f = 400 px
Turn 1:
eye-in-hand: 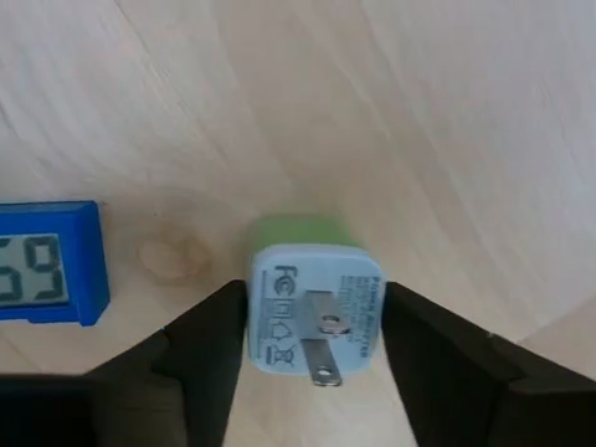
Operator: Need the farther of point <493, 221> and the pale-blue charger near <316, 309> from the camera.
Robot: Point <493, 221>.
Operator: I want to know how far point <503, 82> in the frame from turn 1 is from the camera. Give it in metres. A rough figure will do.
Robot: 0.12 meters.
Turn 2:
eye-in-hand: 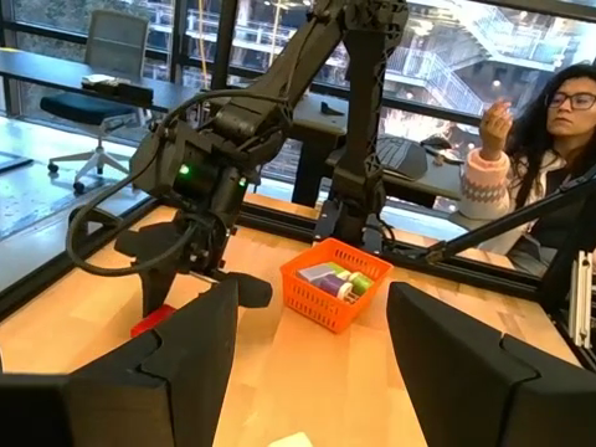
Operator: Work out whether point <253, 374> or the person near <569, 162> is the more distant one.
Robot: The person near <569, 162>.
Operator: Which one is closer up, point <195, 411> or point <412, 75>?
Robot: Point <195, 411>.
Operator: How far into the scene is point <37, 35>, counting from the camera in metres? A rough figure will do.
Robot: 3.24 meters.
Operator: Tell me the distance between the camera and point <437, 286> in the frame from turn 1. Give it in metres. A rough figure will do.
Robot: 0.14 meters.
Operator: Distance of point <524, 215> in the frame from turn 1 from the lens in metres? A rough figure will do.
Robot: 0.14 meters.
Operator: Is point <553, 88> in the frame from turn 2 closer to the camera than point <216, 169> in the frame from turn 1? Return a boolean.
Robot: False
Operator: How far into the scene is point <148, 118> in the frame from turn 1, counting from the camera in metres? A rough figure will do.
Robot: 0.11 meters.
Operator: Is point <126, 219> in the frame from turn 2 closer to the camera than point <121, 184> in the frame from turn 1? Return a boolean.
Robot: False
